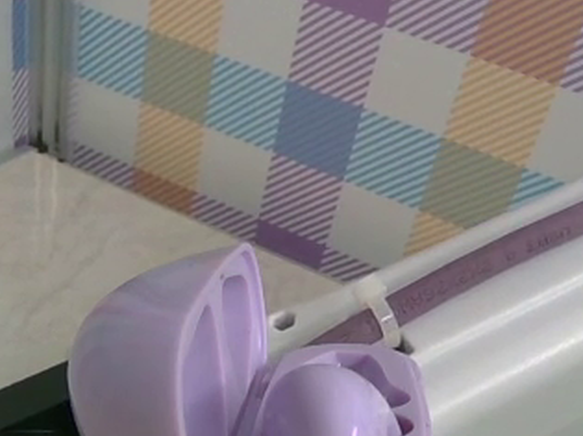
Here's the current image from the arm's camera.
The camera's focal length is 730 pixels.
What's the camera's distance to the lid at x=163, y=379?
2.9 in
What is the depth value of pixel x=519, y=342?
5.7 in
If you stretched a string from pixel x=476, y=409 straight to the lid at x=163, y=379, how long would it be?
3.4 in
